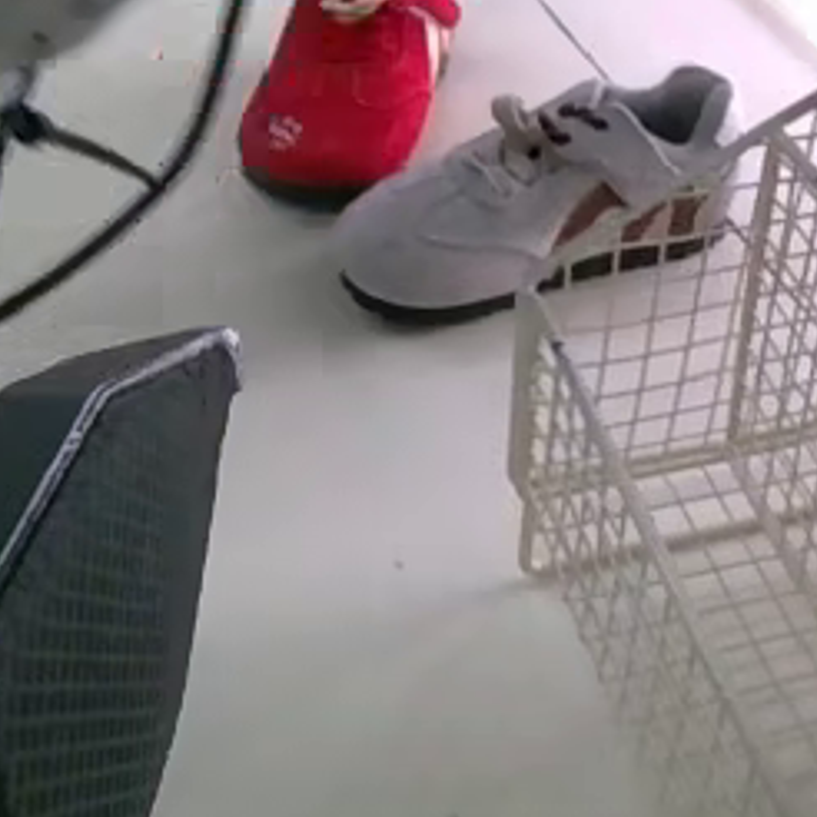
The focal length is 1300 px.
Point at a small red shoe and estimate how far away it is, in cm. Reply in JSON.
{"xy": [340, 107], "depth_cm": 51.3}
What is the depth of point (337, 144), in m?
0.504
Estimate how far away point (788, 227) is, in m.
0.335
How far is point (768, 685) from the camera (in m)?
0.358
